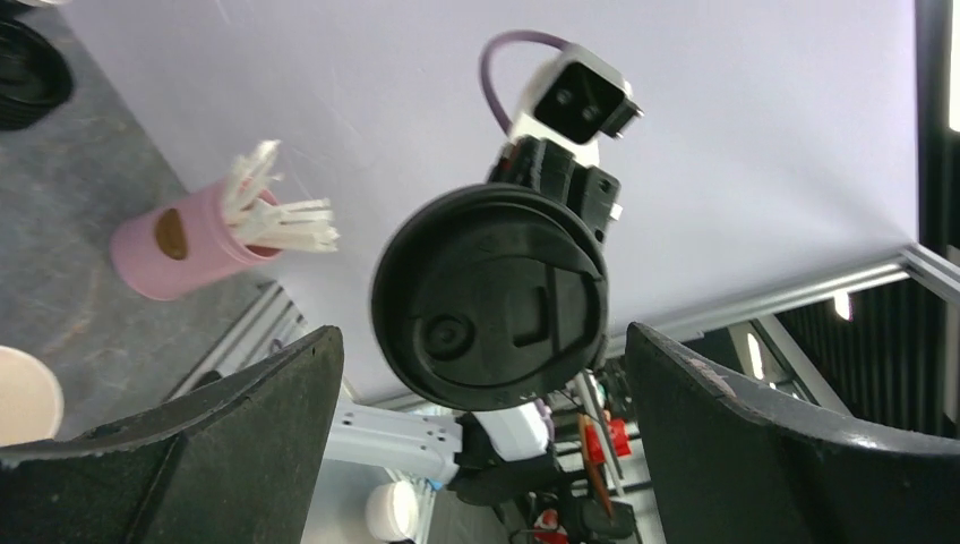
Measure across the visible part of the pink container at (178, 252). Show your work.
True size ~ 9.7 cm
Opposite edges: (173, 203), (207, 283)
Size in the image = sqrt((207 - 173)**2 + (283 - 203)**2) = 87 px
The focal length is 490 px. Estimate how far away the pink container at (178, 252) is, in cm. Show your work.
Distance from the camera = focal length * true size / size in the image = 490 * 9.7 / 87 = 54.6 cm
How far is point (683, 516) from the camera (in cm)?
10.5
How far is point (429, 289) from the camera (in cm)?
16.0
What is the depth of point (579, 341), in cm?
18.3
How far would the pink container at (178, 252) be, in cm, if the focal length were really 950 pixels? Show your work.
Distance from the camera = focal length * true size / size in the image = 950 * 9.7 / 87 = 105.9 cm
